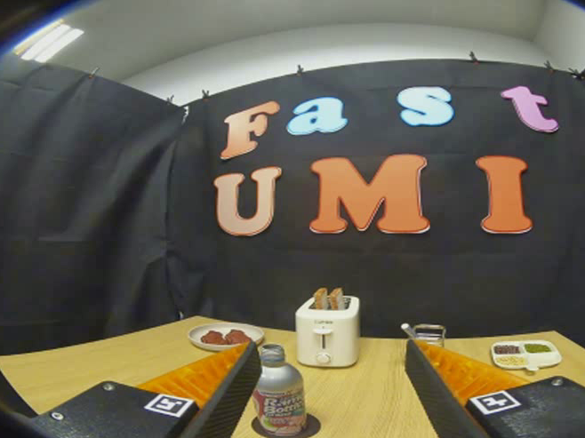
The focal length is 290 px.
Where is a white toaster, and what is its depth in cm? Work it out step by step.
Position in the image: (326, 325)
Edge pixels: (296, 331), (358, 331)
Size in the image = 358 - 296 = 62 px
True size ≈ 13.8 cm
Distance from the camera = focal length · true size / size in the image = 290 · 13.8 / 62 = 64.5 cm
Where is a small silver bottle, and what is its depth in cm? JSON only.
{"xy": [278, 392], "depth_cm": 30.9}
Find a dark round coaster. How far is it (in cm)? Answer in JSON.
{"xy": [310, 430], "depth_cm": 36.4}
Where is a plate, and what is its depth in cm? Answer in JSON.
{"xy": [220, 328], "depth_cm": 87.6}
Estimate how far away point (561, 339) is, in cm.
59.5
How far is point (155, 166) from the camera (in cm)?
108.1
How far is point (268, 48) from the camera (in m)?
1.237
